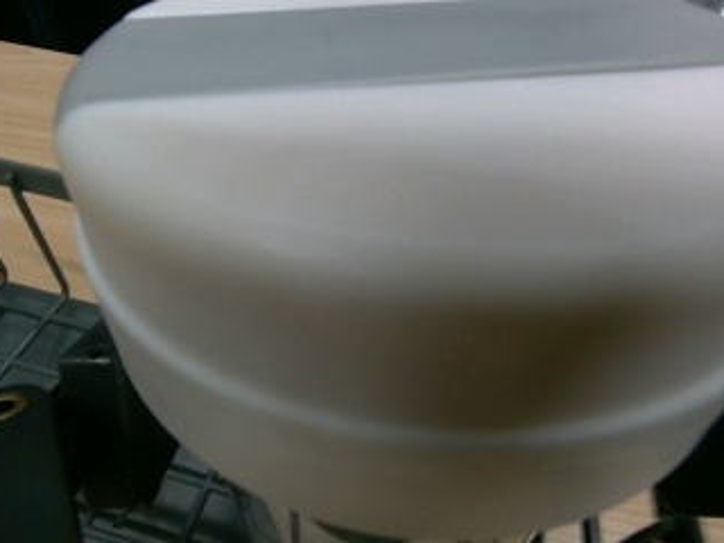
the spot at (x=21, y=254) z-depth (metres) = 0.25
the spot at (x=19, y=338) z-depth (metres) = 0.18
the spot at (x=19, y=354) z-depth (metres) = 0.17
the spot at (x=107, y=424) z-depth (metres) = 0.07
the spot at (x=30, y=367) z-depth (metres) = 0.17
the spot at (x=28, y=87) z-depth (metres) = 0.37
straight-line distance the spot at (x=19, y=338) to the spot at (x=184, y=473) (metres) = 0.08
